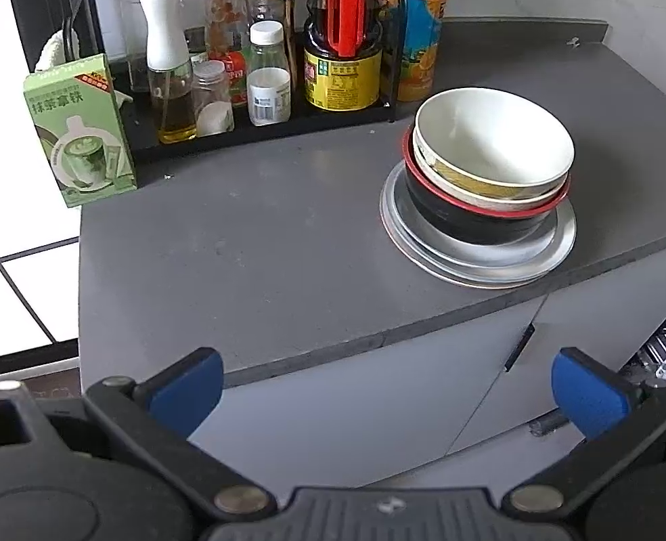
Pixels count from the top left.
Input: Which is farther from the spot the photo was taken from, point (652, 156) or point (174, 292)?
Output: Point (652, 156).
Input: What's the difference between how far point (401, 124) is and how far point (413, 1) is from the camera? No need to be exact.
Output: 10 centimetres.
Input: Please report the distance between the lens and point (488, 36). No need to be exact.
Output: 85 centimetres.
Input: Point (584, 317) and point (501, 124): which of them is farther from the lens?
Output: Point (584, 317).
